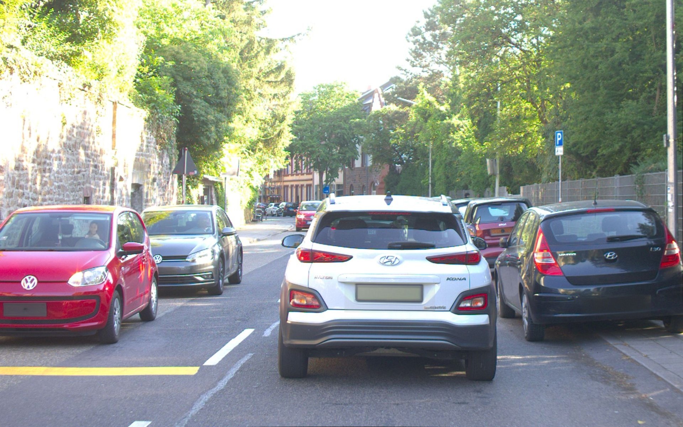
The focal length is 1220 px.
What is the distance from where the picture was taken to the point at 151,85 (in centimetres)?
3520

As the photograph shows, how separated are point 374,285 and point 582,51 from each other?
22.6m

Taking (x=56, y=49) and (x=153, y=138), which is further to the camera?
(x=153, y=138)

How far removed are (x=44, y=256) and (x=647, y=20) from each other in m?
18.0

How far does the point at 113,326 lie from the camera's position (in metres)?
12.5

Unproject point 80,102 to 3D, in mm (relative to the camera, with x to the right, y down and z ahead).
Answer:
(-5166, -2107, 24300)

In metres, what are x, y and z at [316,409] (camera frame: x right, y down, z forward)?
(-0.16, 1.42, 8.70)

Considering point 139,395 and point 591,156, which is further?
point 591,156

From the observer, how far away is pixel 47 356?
38.7 feet

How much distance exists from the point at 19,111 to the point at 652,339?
12.5 metres

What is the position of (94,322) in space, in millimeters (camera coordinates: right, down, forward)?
(-2489, 1147, 12410)

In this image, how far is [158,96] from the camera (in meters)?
34.2

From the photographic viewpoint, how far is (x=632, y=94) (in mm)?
28316

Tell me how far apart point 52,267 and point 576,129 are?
27512mm

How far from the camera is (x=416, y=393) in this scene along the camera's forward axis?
31.2ft

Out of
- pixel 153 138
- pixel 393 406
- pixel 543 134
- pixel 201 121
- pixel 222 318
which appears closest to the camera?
pixel 393 406

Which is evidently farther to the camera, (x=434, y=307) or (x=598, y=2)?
(x=598, y=2)

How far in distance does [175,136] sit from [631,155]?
12959 mm

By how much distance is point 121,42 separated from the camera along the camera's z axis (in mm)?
26914

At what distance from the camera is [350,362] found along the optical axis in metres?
9.73

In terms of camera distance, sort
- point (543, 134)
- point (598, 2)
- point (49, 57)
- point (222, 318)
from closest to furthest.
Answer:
point (222, 318) → point (49, 57) → point (598, 2) → point (543, 134)

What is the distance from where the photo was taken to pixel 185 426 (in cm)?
811

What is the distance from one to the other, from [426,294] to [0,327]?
5.15 meters
